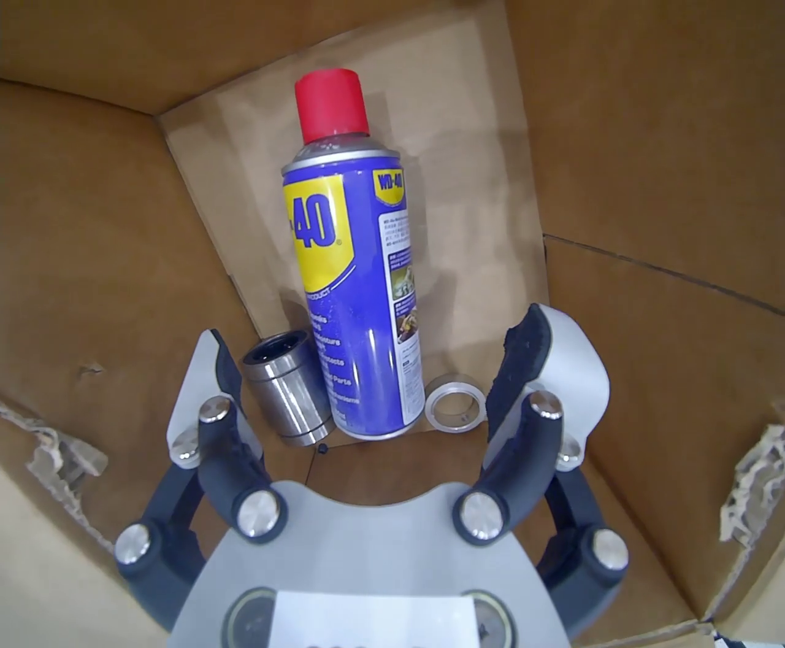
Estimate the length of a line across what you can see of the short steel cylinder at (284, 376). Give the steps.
True span ≈ 8.1 cm
Edges: (274, 336), (301, 446)
Span in the image = sqrt((301 - 274)^2 + (446 - 336)^2) = 113 px
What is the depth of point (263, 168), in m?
0.185
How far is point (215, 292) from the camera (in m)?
0.196
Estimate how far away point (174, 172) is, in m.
0.183
